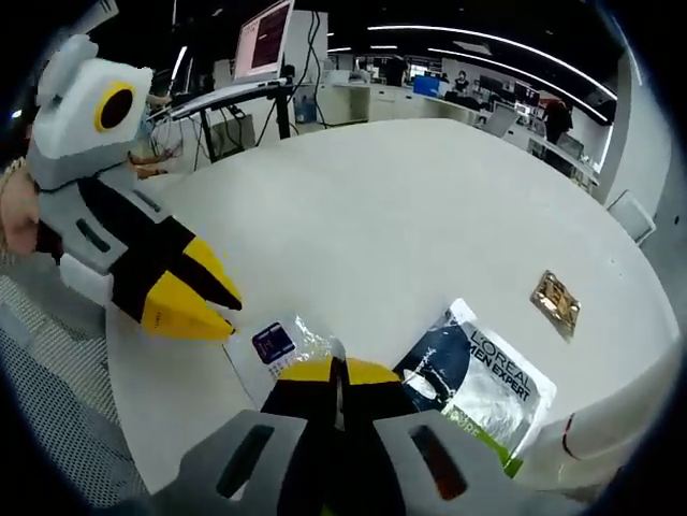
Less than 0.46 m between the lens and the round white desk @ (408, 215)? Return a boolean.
True
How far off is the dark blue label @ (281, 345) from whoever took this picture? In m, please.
0.131 m.
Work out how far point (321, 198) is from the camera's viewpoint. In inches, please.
9.8 in.
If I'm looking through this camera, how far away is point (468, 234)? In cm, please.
20.9 cm.
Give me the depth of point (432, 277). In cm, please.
17.0 cm.
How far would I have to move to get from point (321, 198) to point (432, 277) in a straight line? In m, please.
0.149 m.
